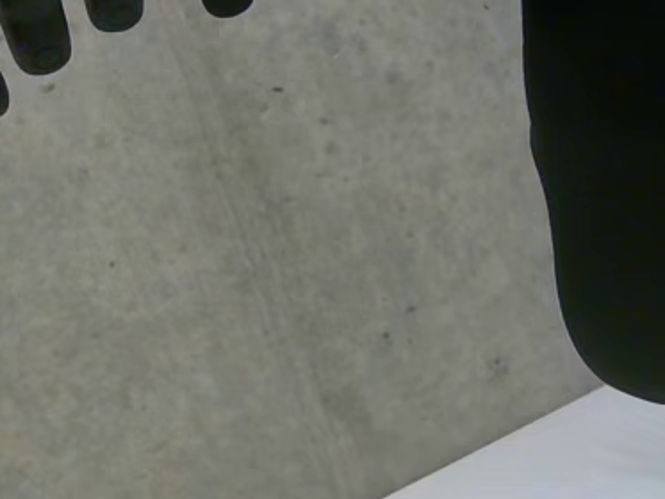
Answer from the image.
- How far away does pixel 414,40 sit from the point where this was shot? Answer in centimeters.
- 77 cm
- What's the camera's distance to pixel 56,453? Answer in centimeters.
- 60 cm
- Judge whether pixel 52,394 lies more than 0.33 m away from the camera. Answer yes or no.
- Yes
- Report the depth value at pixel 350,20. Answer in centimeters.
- 74 cm
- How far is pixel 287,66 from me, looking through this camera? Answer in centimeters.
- 71 cm
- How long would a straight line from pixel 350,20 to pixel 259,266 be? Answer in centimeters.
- 27 cm
